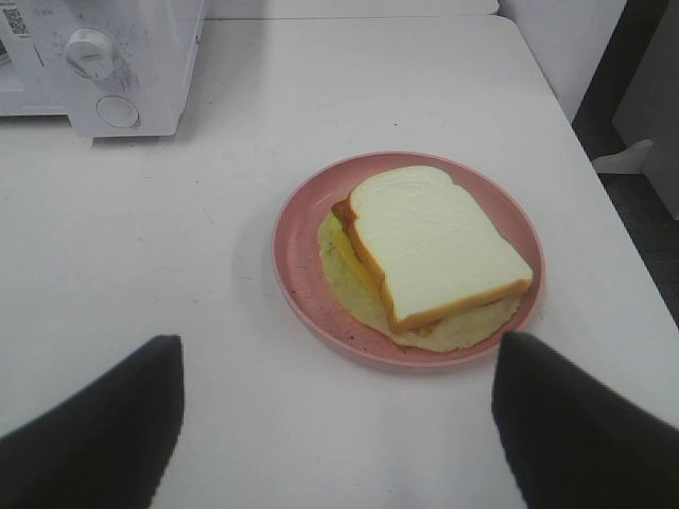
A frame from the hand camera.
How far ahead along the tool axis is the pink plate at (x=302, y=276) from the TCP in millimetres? 280 mm
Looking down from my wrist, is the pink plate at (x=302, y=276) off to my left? yes
